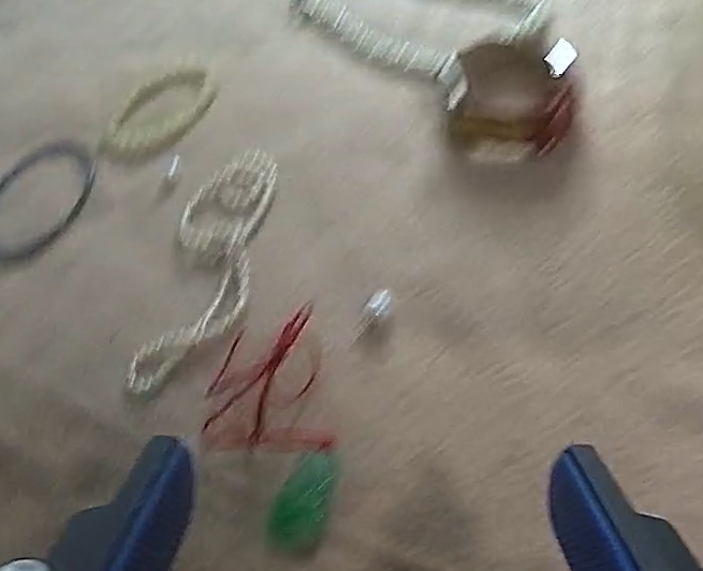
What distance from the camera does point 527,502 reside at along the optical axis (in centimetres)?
17.6

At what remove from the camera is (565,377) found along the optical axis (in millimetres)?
194

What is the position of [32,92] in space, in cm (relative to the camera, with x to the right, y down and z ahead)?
(-19.8, -11.8, 36.3)

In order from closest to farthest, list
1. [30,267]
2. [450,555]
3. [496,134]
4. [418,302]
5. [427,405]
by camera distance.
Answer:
[450,555] → [427,405] → [418,302] → [496,134] → [30,267]

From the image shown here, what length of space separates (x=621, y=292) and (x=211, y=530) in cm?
15.2

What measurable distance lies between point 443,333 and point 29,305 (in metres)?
0.178

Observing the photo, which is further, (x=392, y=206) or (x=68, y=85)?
(x=68, y=85)

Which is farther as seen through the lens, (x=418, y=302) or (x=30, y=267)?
(x=30, y=267)

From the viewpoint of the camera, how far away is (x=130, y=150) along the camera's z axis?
0.304 m

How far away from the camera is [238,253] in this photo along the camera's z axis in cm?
24.7

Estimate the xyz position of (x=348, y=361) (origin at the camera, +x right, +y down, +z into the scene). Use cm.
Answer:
(-0.1, 2.5, 21.5)

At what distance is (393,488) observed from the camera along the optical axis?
18.8 cm

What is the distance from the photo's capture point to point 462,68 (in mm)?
268

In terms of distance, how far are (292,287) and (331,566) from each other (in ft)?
0.329

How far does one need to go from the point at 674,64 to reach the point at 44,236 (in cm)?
30.0

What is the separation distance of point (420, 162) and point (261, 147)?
0.072 meters

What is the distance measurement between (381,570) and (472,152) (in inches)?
6.28

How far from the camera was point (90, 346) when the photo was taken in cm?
24.4

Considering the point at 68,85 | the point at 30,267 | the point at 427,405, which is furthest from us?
the point at 68,85

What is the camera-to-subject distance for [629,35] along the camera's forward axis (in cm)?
27.8

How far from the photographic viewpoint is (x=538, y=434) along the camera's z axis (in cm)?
18.7

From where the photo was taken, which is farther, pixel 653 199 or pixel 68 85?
pixel 68 85

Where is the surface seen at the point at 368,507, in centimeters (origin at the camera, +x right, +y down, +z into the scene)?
(0.5, 6.5, 18.6)
